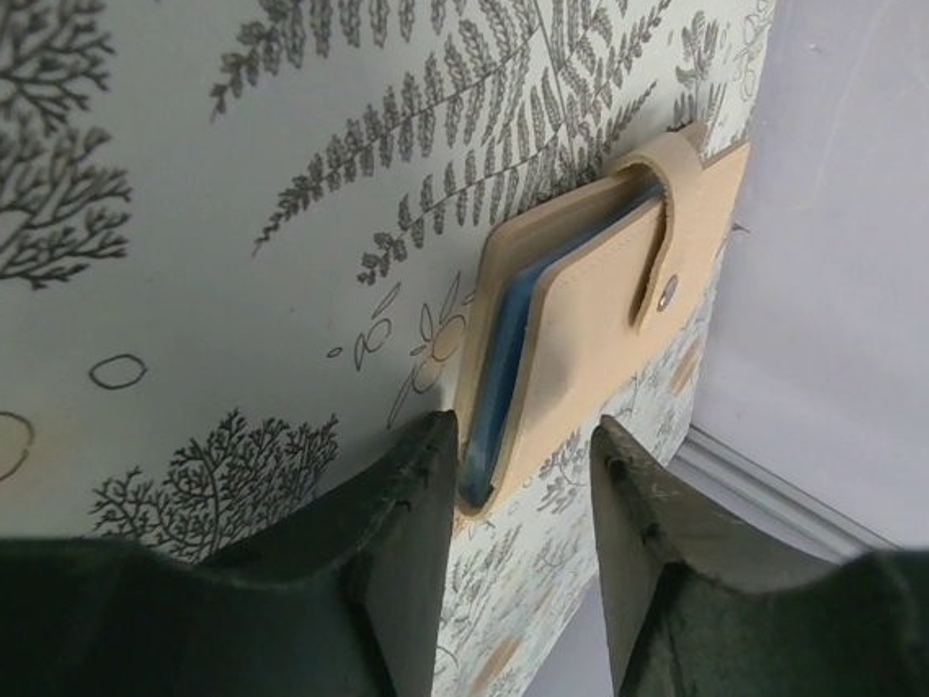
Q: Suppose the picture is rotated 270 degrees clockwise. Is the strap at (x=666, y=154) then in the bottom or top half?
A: Top
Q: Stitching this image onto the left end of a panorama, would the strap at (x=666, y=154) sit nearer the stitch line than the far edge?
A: Yes
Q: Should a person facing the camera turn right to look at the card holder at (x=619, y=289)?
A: No
